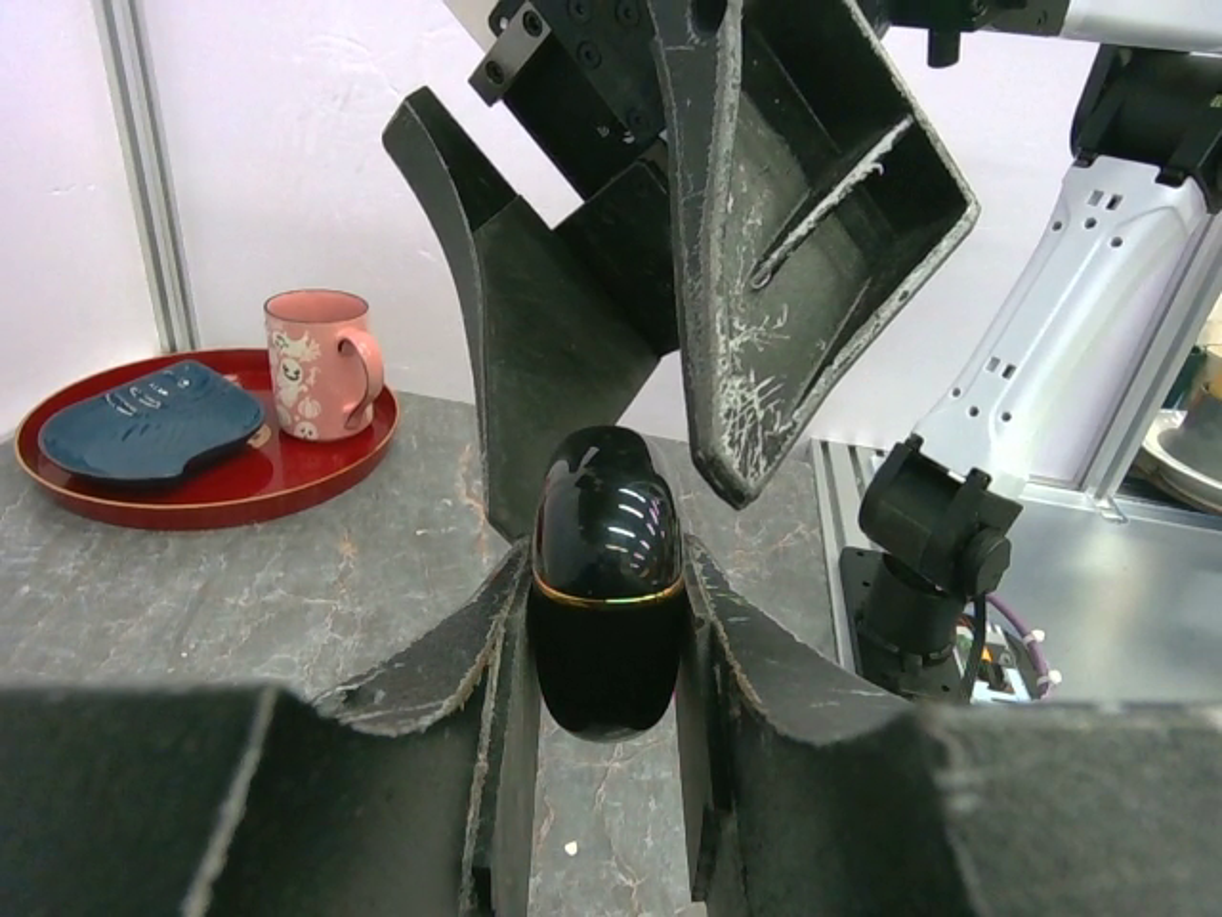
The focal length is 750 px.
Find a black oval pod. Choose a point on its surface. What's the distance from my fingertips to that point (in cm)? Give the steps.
Where the fingertips would meet: at (613, 554), depth ≈ 14.9 cm
Black oval pod: at (608, 602), depth ≈ 10.2 cm
Ahead = object depth - fingertip depth = 10.2 - 14.9 = -4.7 cm
Right of the fingertips ≈ 0.0 cm
Down from the fingertips ≈ 0.1 cm
Straight-line distance = √(ahead² + right² + down²) = √((-4.7)² + 0.0² + 0.1²) = 4.7 cm
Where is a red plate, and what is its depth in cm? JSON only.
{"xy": [281, 476], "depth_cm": 62.7}
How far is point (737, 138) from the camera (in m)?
0.13
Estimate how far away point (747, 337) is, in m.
0.13
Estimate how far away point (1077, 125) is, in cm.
42.1
